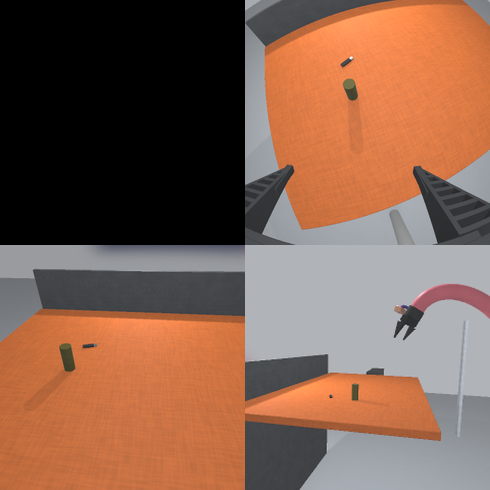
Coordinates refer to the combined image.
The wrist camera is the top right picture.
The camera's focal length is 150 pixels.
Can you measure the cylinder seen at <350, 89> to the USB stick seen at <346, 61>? 16.8 centimeters
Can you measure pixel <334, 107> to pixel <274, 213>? 149.6 centimeters
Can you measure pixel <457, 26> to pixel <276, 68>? 90.4 centimeters
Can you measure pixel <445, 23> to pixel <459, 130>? 54.0 centimeters
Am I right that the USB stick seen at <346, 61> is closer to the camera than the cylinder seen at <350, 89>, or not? No
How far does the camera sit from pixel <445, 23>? 54.2 centimeters
